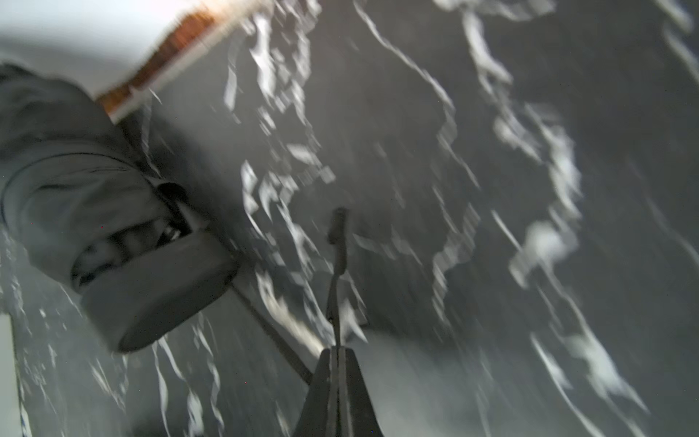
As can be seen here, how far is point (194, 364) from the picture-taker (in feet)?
0.488

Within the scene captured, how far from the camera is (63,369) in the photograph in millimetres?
198

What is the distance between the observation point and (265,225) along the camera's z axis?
13.0cm

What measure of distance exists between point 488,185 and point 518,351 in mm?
59

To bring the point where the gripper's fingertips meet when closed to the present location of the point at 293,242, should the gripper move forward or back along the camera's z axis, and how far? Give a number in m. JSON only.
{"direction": "forward", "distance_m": 0.029}

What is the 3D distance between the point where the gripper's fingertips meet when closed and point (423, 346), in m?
0.036

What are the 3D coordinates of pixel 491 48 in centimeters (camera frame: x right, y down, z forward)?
(5.9, -6.2, 9.4)

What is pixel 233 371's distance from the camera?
138 millimetres

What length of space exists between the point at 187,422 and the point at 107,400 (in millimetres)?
81

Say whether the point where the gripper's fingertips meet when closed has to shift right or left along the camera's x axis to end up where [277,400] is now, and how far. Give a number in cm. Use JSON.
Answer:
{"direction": "left", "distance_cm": 3.3}

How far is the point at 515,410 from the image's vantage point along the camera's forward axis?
3.62 inches

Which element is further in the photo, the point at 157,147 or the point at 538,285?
the point at 157,147

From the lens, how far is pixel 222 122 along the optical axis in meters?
0.138

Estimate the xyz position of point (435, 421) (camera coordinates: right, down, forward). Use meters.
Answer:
(0.040, 0.078, 0.102)

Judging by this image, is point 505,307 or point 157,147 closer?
point 505,307

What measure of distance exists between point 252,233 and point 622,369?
0.511 feet

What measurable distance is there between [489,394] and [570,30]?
0.127 m

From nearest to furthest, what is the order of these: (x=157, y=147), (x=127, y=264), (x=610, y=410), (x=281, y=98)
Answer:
(x=610, y=410), (x=127, y=264), (x=281, y=98), (x=157, y=147)

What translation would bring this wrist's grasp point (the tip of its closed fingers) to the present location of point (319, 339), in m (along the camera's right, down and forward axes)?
(-0.010, 0.003, 0.025)

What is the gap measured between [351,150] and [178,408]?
0.594 feet

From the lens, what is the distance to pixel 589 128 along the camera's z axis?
0.084 meters

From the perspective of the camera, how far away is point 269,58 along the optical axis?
0.414ft

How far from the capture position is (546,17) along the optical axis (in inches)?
3.45

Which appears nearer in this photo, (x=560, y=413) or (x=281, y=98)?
(x=560, y=413)

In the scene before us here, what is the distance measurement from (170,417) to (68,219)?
12.7 centimetres

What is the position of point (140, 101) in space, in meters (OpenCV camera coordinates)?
(-0.130, -0.074, 0.160)

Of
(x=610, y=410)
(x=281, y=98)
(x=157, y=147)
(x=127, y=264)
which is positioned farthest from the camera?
(x=157, y=147)
